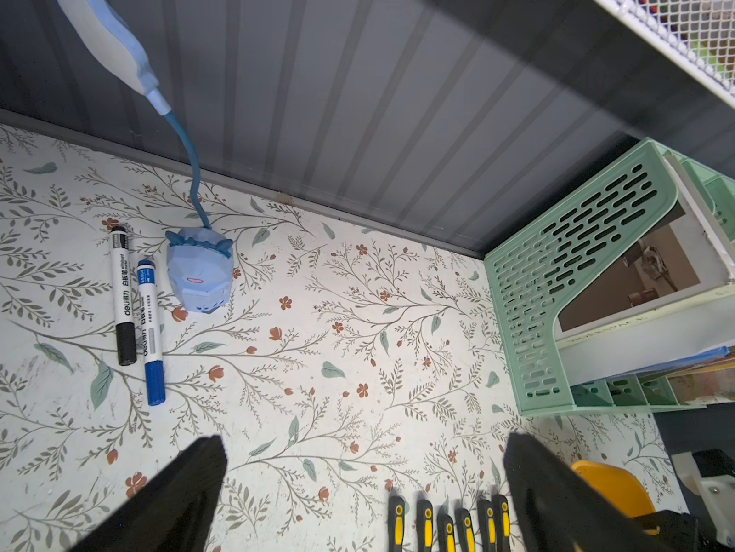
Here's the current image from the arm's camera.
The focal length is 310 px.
- the surface at (x=39, y=468) / the blue lamp at (x=200, y=272) distance (centimeters): 19.1
- extra camera distance the mint organizer at (x=540, y=296) compared to the blue lamp at (x=200, y=272) (centimeters): 17.9
- closer one (the surface at (x=44, y=356), the surface at (x=45, y=79)): surface at (x=44, y=356)
